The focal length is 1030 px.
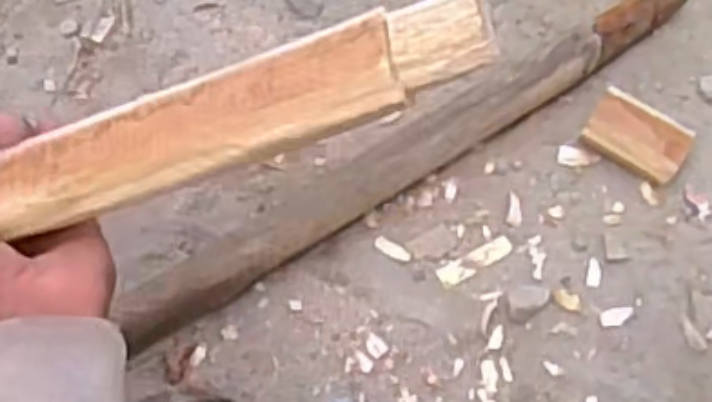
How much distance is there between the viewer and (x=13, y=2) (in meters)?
0.805

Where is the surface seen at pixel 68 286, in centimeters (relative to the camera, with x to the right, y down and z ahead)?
(-13.1, 3.9, 46.2)

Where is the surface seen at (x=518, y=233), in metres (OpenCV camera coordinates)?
(0.122, 0.025, 0.777)

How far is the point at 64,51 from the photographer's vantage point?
2.605 feet

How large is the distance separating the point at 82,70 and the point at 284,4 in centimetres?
16.7

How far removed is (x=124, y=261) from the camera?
734 mm

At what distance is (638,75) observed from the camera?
2.718 ft

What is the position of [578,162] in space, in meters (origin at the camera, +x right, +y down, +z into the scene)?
(0.172, -0.029, 0.804)

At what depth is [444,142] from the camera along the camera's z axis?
77.4cm

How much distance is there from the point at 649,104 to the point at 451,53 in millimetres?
438

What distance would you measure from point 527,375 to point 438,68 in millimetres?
369

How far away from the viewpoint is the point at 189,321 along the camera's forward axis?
0.724 metres

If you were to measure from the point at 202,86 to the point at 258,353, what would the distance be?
313mm

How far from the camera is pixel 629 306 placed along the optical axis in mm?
760

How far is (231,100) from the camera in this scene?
45.3 centimetres

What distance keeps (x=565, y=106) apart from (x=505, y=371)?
22.0 cm

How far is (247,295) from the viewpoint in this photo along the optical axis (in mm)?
747

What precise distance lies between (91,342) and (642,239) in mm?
472
